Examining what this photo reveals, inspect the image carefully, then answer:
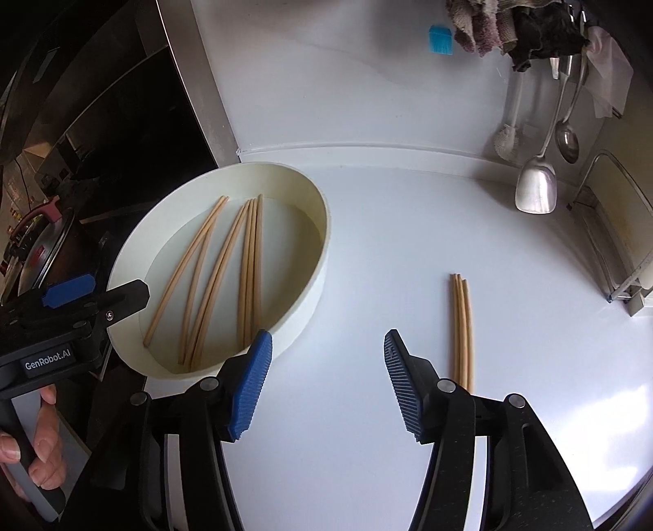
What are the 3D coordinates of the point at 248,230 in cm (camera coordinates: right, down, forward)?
(-10.0, -6.2, 30.7)

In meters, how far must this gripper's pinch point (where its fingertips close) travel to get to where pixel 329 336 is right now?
0.124

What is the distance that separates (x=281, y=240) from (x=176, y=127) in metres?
0.268

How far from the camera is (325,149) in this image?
39.1 cm

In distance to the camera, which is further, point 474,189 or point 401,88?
point 474,189

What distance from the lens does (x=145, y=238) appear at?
29.3 centimetres

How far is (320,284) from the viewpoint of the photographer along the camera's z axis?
227mm

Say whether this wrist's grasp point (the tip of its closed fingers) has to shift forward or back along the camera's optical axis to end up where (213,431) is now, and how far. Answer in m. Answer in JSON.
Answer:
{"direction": "back", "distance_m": 0.071}

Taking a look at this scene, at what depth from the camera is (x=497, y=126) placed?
0.284m

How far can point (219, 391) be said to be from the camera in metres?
0.073

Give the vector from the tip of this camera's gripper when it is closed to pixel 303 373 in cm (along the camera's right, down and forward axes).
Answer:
(-2.4, 5.6, 10.4)

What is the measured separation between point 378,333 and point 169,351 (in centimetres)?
22.9

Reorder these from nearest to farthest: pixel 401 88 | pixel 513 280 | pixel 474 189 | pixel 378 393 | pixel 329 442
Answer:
pixel 329 442
pixel 378 393
pixel 513 280
pixel 401 88
pixel 474 189

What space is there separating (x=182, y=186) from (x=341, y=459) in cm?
39.3

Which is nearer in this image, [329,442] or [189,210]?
[329,442]

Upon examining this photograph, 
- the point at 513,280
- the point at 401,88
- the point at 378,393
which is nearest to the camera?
the point at 378,393

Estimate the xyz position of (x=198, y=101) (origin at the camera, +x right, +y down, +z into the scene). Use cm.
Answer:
(-19.6, -26.8, 27.4)

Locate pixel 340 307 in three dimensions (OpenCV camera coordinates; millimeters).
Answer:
(14, 31, 267)

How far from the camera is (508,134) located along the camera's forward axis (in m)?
0.274

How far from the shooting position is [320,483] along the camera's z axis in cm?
17.1

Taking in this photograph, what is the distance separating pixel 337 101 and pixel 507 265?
34.3 cm

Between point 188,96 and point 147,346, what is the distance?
34.5cm

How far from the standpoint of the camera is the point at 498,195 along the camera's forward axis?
1.117 ft

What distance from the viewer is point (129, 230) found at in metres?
0.424

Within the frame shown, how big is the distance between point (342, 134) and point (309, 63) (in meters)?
0.138

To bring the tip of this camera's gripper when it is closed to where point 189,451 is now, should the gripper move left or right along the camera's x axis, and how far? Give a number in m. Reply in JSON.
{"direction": "left", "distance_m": 0.037}

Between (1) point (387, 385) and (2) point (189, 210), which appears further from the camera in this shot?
(2) point (189, 210)
